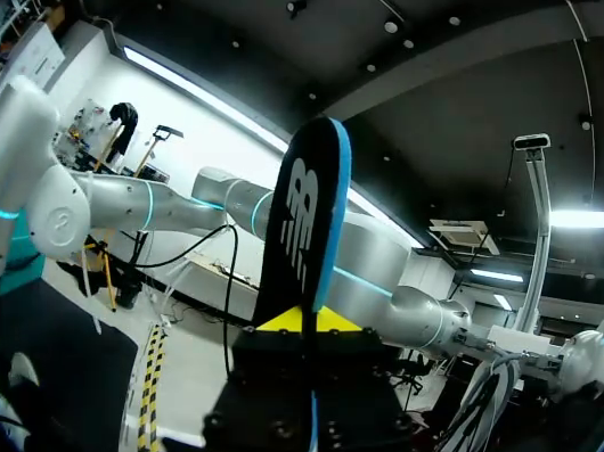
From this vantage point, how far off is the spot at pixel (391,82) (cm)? 173.4
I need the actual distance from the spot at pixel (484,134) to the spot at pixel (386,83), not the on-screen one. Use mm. 1282
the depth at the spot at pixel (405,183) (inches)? 147.3
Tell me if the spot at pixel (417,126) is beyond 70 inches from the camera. yes
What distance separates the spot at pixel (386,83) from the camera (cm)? 177.2
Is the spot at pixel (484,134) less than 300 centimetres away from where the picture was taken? yes
